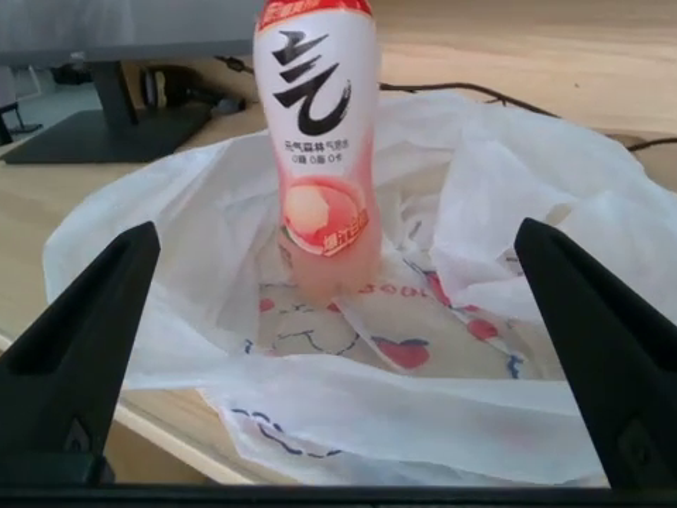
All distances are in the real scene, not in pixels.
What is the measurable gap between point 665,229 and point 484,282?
8.2 centimetres

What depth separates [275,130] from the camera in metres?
0.226

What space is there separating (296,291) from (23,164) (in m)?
0.468

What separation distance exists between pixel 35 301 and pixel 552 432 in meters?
0.334

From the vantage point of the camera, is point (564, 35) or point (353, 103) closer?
point (353, 103)

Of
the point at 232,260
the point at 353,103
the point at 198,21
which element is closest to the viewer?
the point at 353,103

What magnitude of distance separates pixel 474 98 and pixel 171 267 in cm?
41.9

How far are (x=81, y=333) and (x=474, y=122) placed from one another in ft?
0.902

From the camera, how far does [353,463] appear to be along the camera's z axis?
0.182 m

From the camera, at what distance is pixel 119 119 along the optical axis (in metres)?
0.600

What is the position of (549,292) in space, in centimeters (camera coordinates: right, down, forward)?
(4.9, 0.9, 11.0)

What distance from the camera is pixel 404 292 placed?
0.273 meters

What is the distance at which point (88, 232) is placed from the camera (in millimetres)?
226

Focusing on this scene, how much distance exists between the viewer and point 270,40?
0.198 m

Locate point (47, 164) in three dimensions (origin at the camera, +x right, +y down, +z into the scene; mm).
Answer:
(-355, -109, 530)

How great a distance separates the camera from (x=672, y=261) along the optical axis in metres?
0.204

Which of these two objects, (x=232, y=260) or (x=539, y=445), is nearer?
(x=539, y=445)

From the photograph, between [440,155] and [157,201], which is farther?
[440,155]

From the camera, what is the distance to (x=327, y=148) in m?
0.220

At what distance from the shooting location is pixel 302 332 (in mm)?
249

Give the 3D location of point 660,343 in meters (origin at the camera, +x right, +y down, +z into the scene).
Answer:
(0.057, 0.016, 0.085)

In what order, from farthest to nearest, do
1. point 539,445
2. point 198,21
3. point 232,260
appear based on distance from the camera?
point 198,21
point 232,260
point 539,445

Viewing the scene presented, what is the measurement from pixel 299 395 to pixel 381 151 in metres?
0.217
